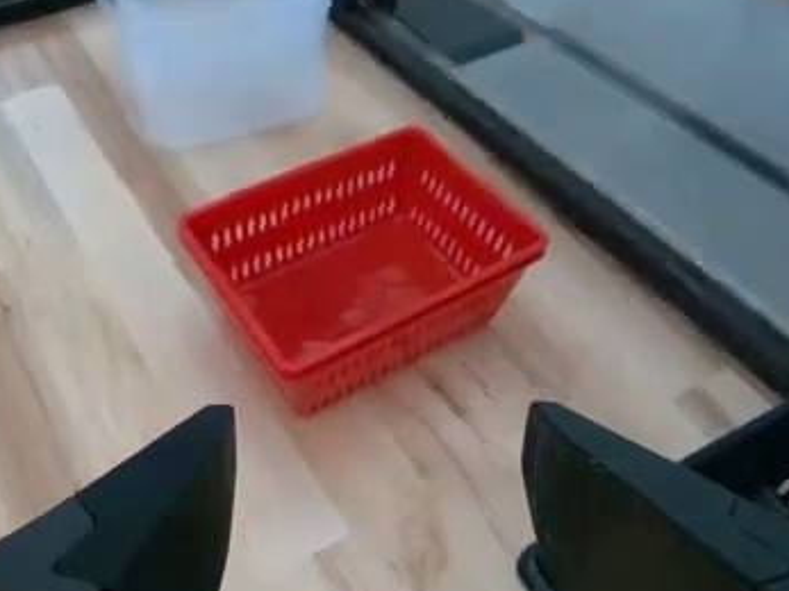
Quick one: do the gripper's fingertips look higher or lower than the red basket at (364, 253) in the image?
lower

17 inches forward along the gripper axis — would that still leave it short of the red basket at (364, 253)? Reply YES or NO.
NO

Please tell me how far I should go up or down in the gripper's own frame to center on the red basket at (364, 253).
down: 2.5 inches

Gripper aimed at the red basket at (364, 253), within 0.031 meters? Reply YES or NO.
NO

